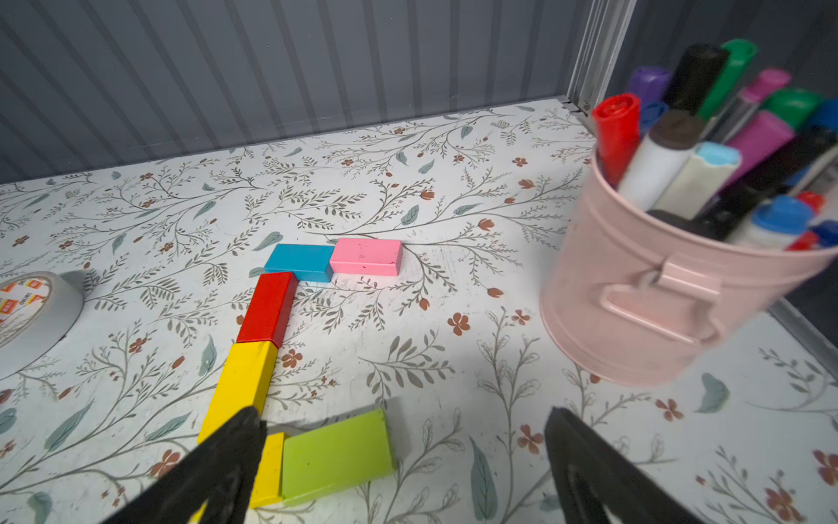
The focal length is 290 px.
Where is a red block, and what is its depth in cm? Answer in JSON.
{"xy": [266, 319], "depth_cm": 22.8}
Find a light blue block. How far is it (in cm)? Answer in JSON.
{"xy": [301, 259], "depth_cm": 26.6}
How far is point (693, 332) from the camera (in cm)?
13.5
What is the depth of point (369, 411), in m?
0.194
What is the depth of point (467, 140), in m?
0.396
